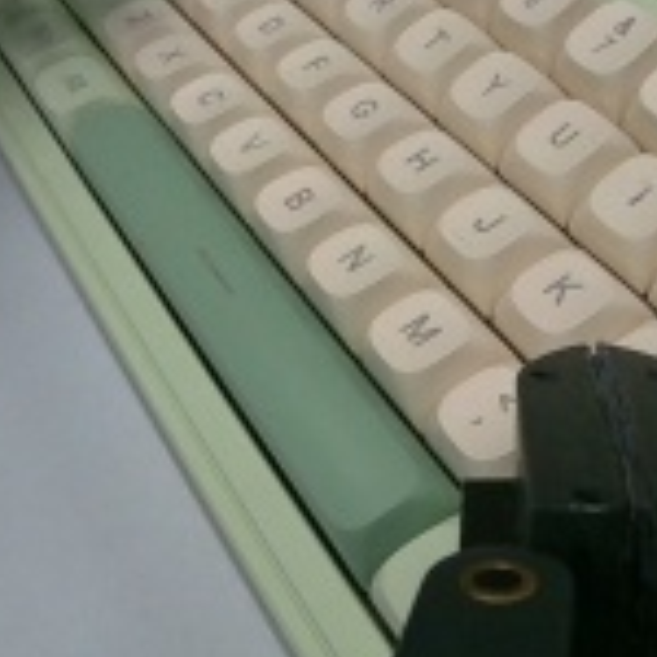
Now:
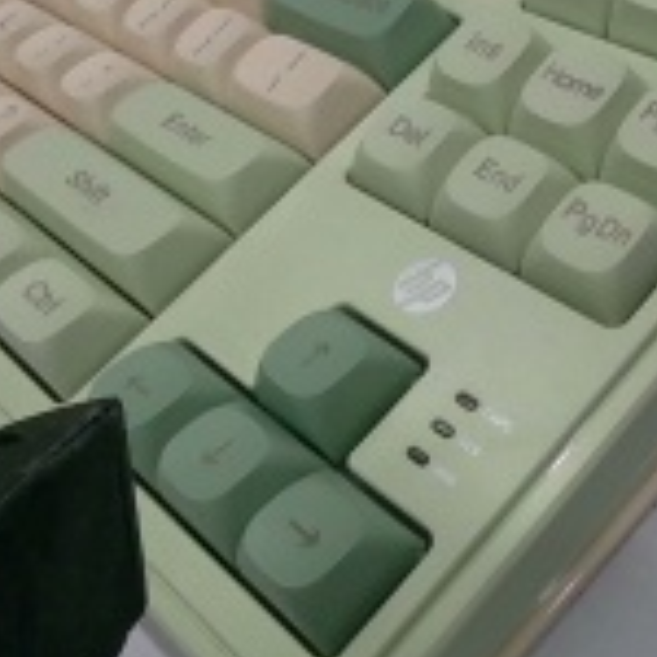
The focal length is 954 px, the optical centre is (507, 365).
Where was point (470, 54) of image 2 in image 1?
out of view
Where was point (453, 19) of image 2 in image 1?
out of view
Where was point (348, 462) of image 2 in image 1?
out of view
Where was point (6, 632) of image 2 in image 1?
on the gripper
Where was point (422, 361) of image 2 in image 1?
out of view
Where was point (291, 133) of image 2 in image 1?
out of view
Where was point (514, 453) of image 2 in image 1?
out of view
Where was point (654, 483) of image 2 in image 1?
out of view
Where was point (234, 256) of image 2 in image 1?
out of view
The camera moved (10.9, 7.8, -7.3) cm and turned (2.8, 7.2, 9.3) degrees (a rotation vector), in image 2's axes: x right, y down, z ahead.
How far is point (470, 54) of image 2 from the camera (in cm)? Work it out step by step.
Match in image 1: out of view, so can't triangulate
Depth by eye ≈ 15.5 cm
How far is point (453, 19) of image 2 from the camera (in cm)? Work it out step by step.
Match in image 1: out of view, so can't triangulate
Depth by eye ≈ 17.2 cm
